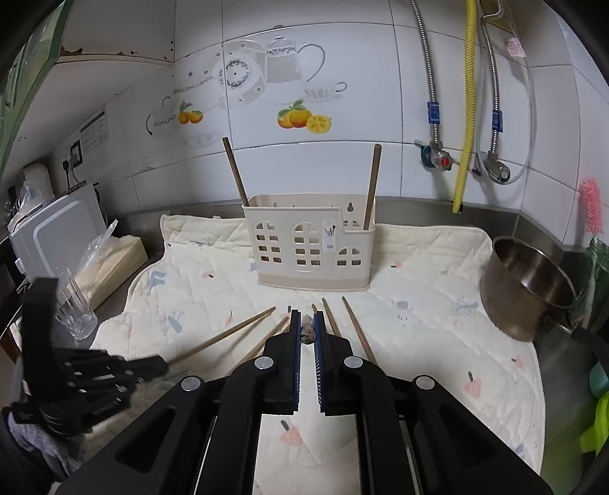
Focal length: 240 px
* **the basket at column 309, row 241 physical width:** 18.5 cm
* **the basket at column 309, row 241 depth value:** 33.7 cm
